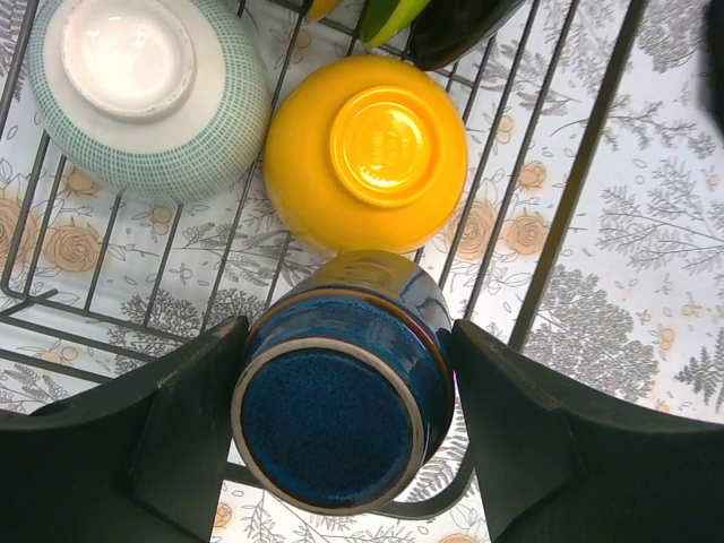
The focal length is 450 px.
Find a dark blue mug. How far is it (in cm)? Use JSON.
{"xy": [343, 406], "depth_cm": 10.4}
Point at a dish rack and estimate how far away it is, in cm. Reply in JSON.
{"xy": [444, 500], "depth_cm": 18.3}
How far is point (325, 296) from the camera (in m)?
0.117
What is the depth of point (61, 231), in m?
0.248
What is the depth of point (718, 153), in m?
0.316
